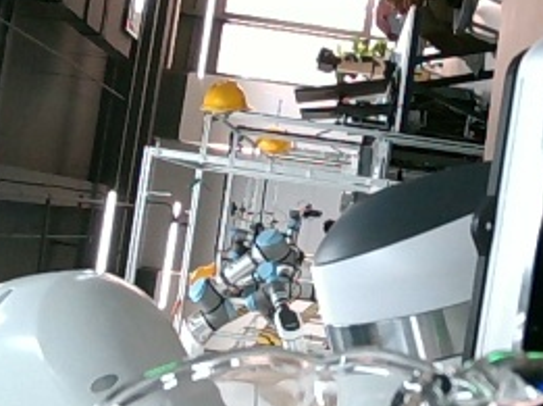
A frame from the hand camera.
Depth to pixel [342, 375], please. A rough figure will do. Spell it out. one hundred forty-five millimetres
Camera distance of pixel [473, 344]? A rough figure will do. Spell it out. two hundred thirty-eight millimetres
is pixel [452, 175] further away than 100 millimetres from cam yes
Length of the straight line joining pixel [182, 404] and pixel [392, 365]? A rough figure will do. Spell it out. thirty-six millimetres
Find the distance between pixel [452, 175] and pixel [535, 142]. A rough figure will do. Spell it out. one hundred three millimetres
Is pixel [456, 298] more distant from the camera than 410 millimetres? no
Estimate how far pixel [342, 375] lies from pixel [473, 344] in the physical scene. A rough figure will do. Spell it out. one hundred six millimetres
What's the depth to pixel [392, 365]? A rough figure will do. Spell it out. one hundred forty-one millimetres
